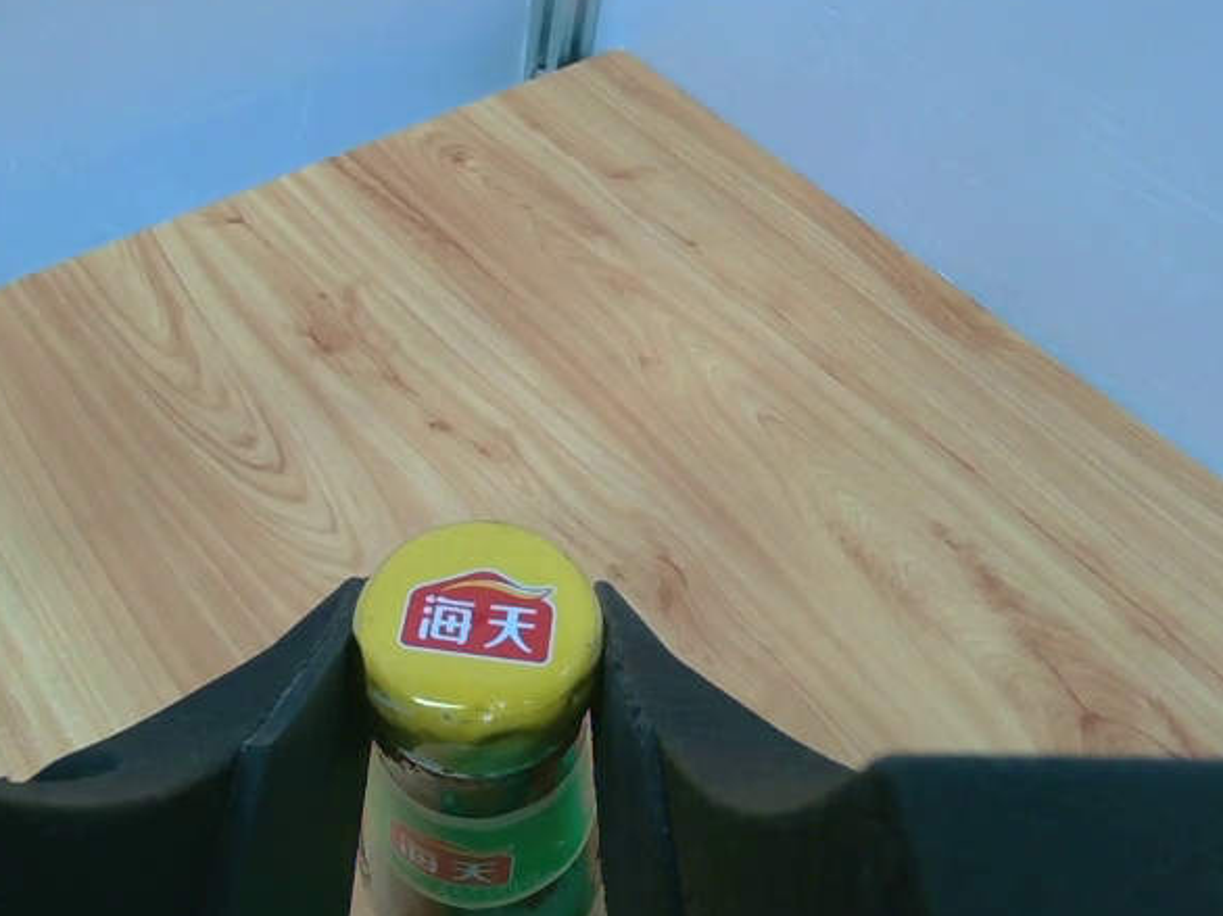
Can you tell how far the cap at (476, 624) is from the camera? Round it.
12 cm.
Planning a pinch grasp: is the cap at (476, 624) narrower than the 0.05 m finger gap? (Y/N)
Y.
